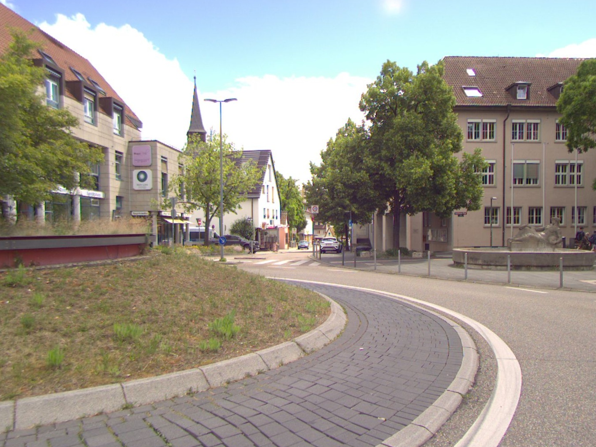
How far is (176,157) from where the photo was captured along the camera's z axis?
37151mm

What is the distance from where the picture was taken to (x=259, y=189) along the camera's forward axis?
52593mm

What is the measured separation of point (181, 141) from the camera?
35.2 metres

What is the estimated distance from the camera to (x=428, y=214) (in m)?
42.4

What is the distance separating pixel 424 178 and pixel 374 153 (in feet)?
12.3

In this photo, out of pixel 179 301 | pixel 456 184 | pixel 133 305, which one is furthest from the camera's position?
pixel 456 184

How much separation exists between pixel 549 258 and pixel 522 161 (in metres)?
21.3

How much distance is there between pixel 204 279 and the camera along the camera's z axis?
23.6ft

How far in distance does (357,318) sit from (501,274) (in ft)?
35.6

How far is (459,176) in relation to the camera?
1157 inches

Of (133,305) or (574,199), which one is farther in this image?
(574,199)

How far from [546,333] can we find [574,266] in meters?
13.3

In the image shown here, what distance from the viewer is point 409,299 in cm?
1010

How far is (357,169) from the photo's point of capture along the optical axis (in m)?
26.2

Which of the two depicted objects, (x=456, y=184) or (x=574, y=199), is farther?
(x=574, y=199)

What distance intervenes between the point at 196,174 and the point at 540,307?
91.4 feet

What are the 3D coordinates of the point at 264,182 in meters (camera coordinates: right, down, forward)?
(-4.15, -4.89, 54.79)

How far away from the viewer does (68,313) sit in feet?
16.0

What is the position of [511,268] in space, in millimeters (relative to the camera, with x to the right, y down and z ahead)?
(8664, 1770, 17379)

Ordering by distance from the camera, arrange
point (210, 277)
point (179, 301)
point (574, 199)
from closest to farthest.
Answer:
point (179, 301) → point (210, 277) → point (574, 199)

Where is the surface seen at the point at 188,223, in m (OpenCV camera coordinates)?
(-12.18, 0.07, 48.59)

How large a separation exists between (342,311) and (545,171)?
1389 inches

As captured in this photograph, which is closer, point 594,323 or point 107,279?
point 107,279
